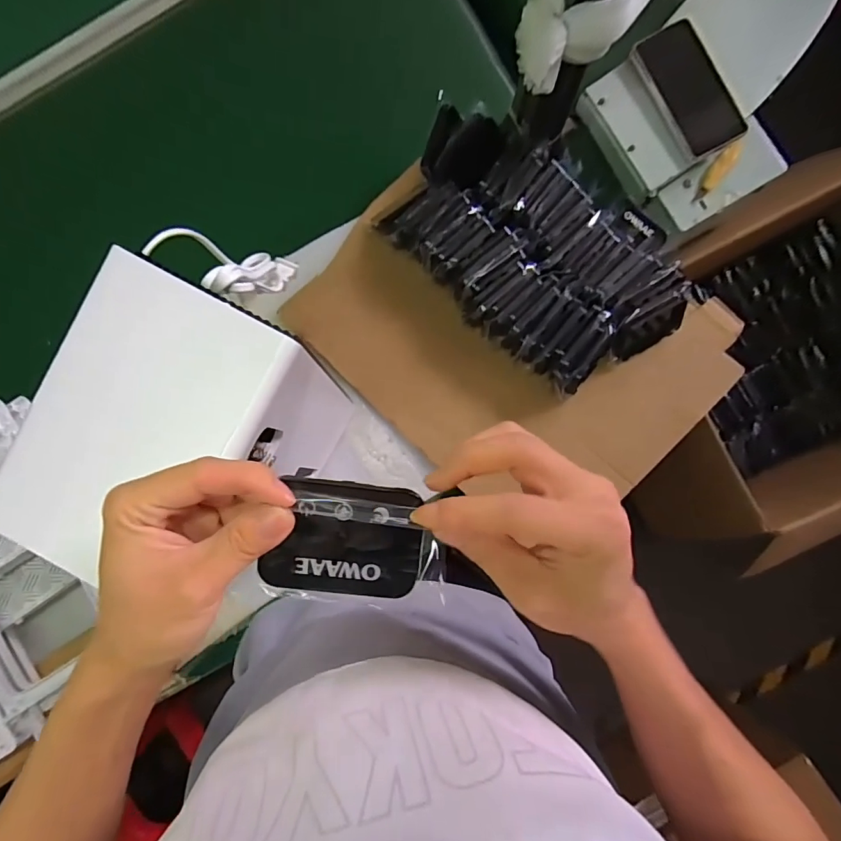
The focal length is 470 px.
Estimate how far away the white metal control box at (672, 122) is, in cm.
59.6
